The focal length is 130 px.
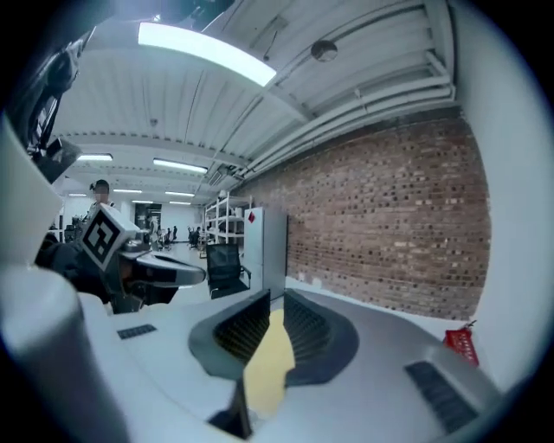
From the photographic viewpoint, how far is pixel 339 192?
155.7 cm

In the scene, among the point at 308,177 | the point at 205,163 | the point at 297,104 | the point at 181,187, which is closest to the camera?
the point at 297,104

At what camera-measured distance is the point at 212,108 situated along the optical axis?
134.4 cm

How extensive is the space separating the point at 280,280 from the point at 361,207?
1.657m

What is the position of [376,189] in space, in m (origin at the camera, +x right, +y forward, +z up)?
(1.074, 1.219, 0.349)

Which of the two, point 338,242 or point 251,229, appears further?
point 251,229

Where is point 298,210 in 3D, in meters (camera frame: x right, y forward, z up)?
(0.320, 2.080, 0.177)

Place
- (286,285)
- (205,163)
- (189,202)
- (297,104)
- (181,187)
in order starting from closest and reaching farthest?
(297,104), (286,285), (205,163), (181,187), (189,202)

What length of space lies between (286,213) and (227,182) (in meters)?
2.563

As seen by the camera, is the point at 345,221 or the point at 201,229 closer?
the point at 345,221

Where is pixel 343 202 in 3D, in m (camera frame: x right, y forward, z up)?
(0.811, 1.525, 0.246)

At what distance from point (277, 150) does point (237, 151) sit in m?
1.073

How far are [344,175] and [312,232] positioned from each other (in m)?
0.905

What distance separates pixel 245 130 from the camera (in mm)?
1907

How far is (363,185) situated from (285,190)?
1.324 meters

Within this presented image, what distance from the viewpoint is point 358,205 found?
137.2 centimetres

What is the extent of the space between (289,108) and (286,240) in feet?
6.274

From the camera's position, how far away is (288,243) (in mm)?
2223

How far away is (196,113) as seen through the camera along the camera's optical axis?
54.10 inches

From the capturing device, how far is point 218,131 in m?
1.832

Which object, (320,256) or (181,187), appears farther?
(181,187)

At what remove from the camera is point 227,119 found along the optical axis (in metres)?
1.608

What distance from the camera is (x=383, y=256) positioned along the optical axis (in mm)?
1138
